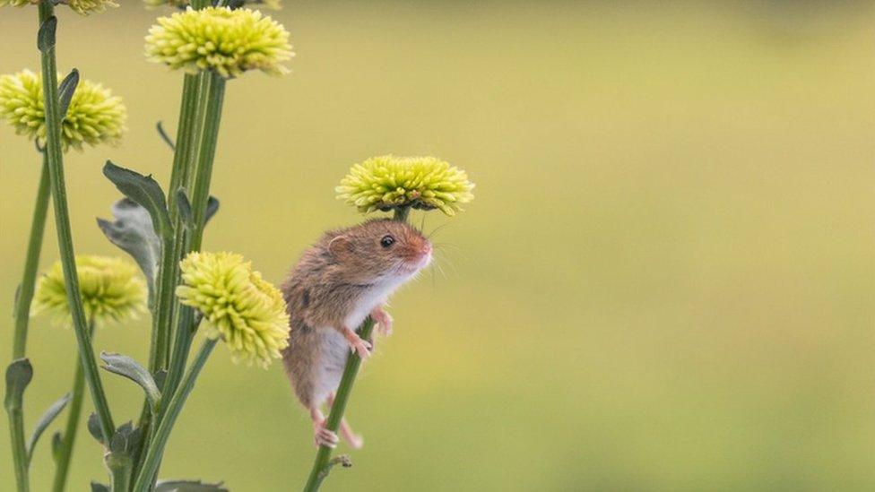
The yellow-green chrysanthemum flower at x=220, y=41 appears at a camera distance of 0.310 m.
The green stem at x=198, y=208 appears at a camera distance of 0.328 m.
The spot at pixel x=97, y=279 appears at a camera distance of 0.387 m.
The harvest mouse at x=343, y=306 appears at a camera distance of 0.382 m.
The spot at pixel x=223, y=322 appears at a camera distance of 0.309 m.
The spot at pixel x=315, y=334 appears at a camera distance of 0.391 m.
